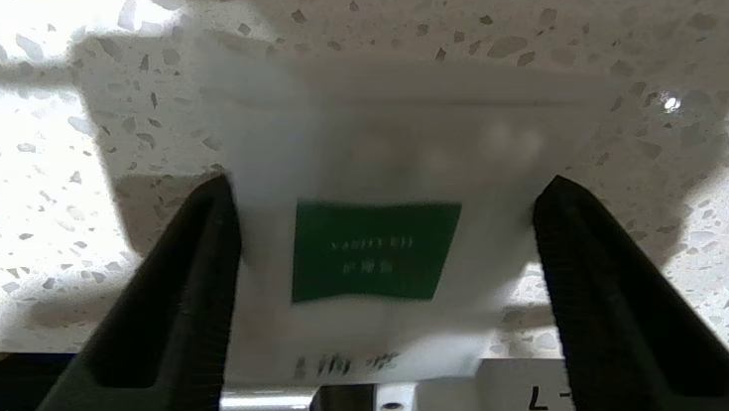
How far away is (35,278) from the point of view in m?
0.144

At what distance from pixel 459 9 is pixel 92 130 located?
2.64 inches

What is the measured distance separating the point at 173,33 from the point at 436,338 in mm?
96

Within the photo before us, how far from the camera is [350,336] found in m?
0.156

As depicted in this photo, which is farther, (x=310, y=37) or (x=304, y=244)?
(x=304, y=244)

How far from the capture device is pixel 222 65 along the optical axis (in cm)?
10.7

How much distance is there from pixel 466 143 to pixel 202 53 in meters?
0.048

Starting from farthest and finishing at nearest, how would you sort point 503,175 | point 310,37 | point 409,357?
point 409,357 > point 503,175 > point 310,37

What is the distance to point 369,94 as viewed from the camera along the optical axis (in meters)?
0.112

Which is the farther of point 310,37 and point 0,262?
point 0,262

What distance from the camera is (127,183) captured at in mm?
125

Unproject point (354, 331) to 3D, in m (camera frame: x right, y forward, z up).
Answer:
(-0.002, 0.155, -0.030)

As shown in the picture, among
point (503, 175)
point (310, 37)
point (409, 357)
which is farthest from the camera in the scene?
point (409, 357)

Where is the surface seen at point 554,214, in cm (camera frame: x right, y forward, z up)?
(3.4, 11.9, -0.2)

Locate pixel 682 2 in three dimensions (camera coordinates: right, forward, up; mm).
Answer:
(48, 101, 31)

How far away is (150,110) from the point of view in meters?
0.113

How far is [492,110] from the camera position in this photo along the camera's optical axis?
11.5cm

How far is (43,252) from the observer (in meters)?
0.138

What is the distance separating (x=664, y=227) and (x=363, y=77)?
0.235 feet

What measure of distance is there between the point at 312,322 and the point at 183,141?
5.5cm

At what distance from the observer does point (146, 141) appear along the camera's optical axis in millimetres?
118

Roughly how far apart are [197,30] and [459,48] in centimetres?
4.2

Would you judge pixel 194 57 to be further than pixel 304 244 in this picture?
No
